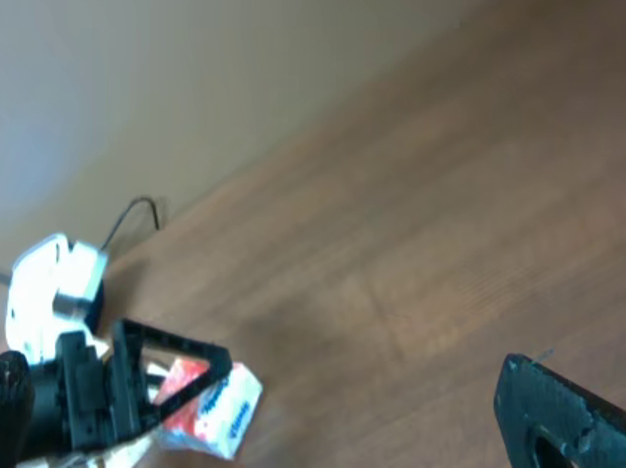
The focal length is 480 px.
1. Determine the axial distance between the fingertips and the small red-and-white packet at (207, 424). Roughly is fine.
Around 15 centimeters to go.
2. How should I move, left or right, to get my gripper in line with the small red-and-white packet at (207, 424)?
Hmm, left.
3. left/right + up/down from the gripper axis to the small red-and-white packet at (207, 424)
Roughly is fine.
It's 4 centimeters left and 18 centimeters down.
